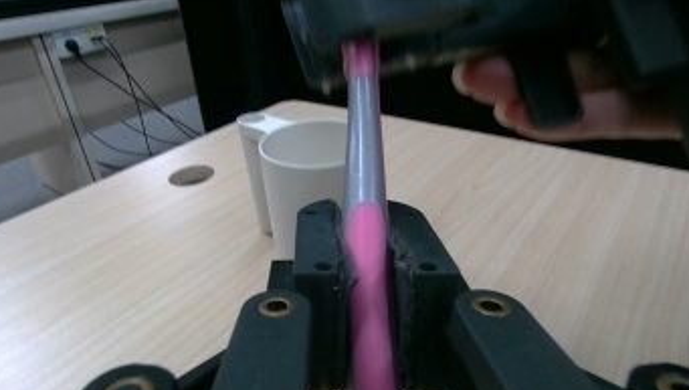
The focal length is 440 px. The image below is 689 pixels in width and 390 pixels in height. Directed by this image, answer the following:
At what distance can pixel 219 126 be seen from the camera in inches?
56.66

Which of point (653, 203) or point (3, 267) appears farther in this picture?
point (653, 203)

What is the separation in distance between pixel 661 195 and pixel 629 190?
2.3cm

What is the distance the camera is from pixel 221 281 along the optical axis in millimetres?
309

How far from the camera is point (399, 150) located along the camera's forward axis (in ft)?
1.613

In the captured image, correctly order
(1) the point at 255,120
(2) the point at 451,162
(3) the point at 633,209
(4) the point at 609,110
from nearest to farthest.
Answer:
(4) the point at 609,110
(1) the point at 255,120
(3) the point at 633,209
(2) the point at 451,162

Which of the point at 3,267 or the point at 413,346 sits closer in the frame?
the point at 413,346

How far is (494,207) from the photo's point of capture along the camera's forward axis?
15.02 inches

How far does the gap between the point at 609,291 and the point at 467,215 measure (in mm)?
117

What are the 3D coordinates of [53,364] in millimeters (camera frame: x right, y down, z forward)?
(-172, 101, 247)

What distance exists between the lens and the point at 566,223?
0.357m

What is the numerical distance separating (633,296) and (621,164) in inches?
7.92

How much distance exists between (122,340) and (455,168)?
13.03 inches

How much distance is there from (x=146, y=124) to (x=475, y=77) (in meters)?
1.841

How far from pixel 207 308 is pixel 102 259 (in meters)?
0.116

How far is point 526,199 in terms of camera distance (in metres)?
0.390

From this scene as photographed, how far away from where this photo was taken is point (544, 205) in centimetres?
38.0

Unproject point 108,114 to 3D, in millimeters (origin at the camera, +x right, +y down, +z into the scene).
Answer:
(-817, -279, 1476)

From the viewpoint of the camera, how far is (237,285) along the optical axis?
0.304 m

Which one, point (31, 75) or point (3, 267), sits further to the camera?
point (31, 75)

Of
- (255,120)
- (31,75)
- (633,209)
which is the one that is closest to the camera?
(255,120)

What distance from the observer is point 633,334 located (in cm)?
25.7

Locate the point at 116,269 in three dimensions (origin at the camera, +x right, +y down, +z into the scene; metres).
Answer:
(-0.174, 0.057, 0.323)
